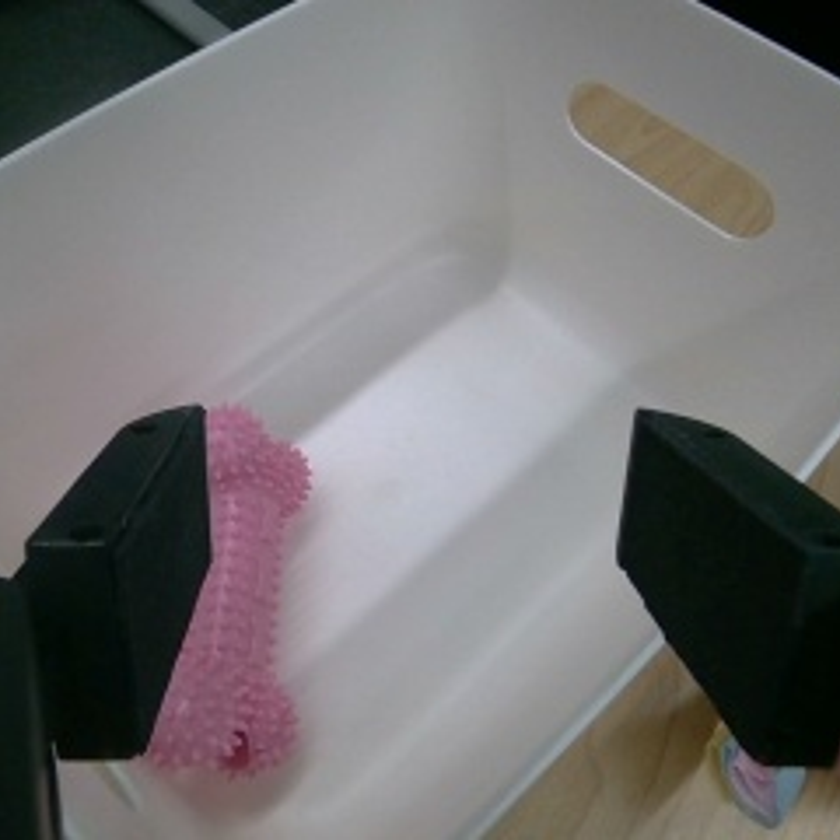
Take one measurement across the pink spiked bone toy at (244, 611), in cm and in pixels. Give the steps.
Physical size ≈ 10.8 cm
Opposite edges: (217, 772), (274, 437)
Apparent size = √((274 - 217)² + (772 - 437)²) = 340 px
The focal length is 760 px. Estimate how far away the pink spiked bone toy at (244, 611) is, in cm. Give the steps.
Distance from the camera = focal length · physical size / apparent size = 760 · 10.8 / 340 = 24.1 cm
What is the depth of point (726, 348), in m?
0.284
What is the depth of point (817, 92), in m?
0.214
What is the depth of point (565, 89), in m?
0.273
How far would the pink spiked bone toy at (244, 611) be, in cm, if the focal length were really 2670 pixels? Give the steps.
Distance from the camera = focal length · physical size / apparent size = 2670 · 10.8 / 340 = 84.8 cm
